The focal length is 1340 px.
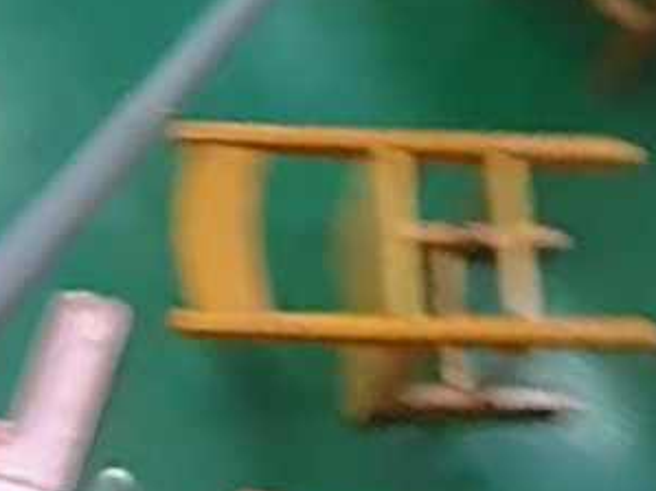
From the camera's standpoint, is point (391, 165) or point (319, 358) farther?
point (319, 358)

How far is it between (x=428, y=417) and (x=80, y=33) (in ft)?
2.610

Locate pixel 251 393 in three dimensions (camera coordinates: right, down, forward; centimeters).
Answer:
(-9.9, 19.1, 171.2)

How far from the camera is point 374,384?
171.2 centimetres

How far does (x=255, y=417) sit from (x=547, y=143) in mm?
505

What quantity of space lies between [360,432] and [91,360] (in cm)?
36.2

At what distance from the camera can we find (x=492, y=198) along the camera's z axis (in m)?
1.559

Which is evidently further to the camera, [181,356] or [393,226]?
[181,356]

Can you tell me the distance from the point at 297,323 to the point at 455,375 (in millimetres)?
380

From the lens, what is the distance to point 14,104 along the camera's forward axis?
6.518ft

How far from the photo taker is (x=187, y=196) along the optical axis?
1509mm

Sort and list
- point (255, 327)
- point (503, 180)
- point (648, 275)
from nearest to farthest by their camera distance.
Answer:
point (255, 327) → point (503, 180) → point (648, 275)

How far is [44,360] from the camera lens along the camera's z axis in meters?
1.665

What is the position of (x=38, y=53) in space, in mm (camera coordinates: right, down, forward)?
(-436, -289, 2004)

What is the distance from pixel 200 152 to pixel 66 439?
43.2 centimetres

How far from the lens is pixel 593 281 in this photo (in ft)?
7.813

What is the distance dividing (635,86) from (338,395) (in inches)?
31.82

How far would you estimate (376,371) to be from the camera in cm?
170.5

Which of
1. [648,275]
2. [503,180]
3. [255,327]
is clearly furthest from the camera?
[648,275]

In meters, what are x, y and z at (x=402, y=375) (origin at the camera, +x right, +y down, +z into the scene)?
(0.094, 0.167, 1.712)

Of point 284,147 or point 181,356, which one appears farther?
point 181,356

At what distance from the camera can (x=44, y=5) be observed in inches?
79.67

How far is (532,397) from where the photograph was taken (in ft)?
5.766
